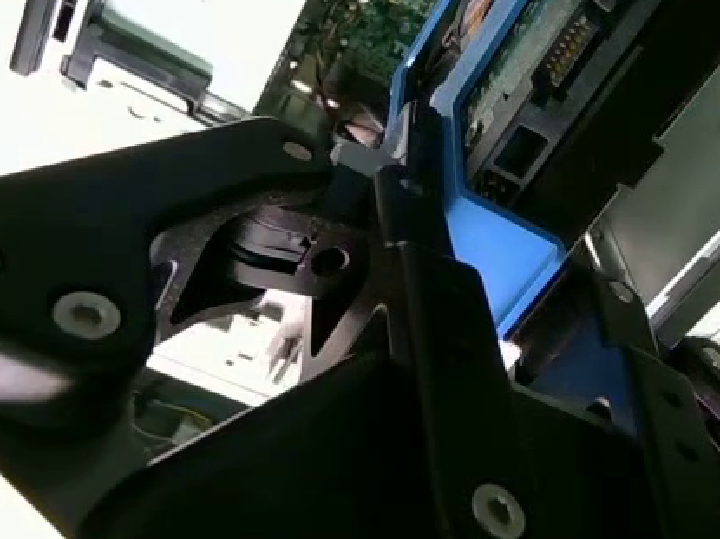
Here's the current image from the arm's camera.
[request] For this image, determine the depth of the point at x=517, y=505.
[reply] 69 mm
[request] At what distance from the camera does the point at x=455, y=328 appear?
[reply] 86 mm
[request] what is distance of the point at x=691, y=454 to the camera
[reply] 88 mm
